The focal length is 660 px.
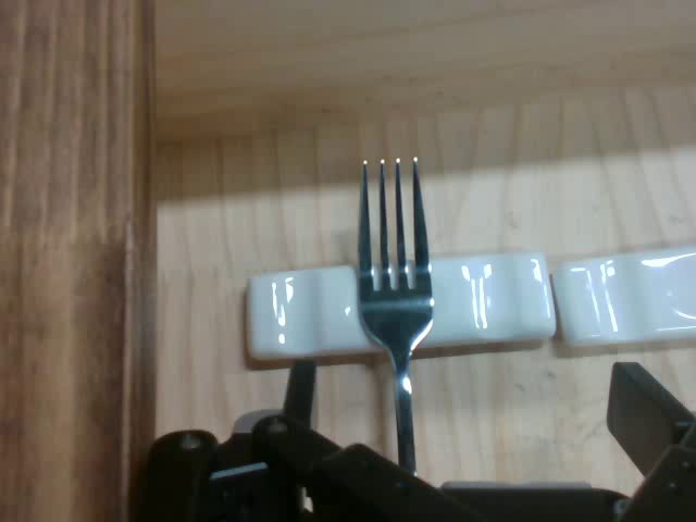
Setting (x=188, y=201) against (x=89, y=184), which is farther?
(x=188, y=201)

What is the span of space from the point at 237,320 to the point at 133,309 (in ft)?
0.385

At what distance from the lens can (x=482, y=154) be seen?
28.0 centimetres

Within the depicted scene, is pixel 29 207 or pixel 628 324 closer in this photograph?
pixel 29 207

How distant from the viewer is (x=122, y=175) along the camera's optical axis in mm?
159

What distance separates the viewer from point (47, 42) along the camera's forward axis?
0.567ft

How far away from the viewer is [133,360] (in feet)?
0.473

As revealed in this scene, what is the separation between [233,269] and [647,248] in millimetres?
166

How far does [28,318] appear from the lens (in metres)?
0.148

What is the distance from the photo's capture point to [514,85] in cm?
27.1

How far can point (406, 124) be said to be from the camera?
288mm

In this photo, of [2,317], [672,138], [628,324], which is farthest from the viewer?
[672,138]

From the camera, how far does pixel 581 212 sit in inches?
10.58

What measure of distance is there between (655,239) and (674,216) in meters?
0.013

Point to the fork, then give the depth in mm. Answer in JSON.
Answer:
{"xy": [396, 271], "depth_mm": 253}

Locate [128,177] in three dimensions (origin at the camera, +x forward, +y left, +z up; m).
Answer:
(0.159, 0.053, 0.020)

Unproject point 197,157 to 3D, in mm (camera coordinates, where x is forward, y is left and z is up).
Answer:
(290, 66, 45)
